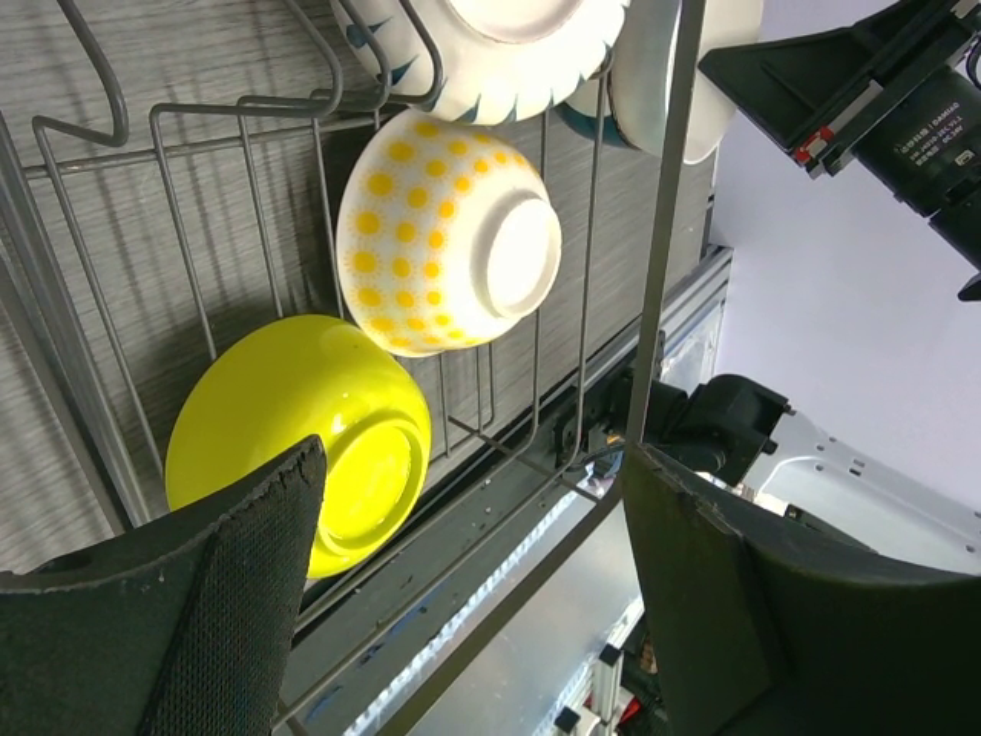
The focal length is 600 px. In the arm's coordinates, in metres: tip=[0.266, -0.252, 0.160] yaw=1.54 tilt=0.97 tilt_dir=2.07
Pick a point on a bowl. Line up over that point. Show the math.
Bowl: pixel (304, 376)
Where the gripper would land: (181, 314)
Offset right in the picture: about 0.013 m
Offset up in the picture: about -0.015 m
Picture right, in the arm's axes = (cos(yaw), sin(yaw)) = (cos(1.54), sin(1.54)) = (0.031, 1.000)
Picture up, in the arm's axes = (-sin(yaw), cos(yaw)) = (-1.000, 0.031)
Move = offset right * picture right + offset up * picture up = 0.013 * (0.031, 1.000) + (-0.015) * (-1.000, 0.031) = (0.015, 0.013) m
New position = tip + move = (0.266, -0.252) + (0.015, 0.013) = (0.281, -0.239) m
Length of the move = sqrt(0.015^2 + 0.013^2) = 0.01985 m
Lined up before the move (within 0.02 m)? 0.01985 < 0.02, so yes
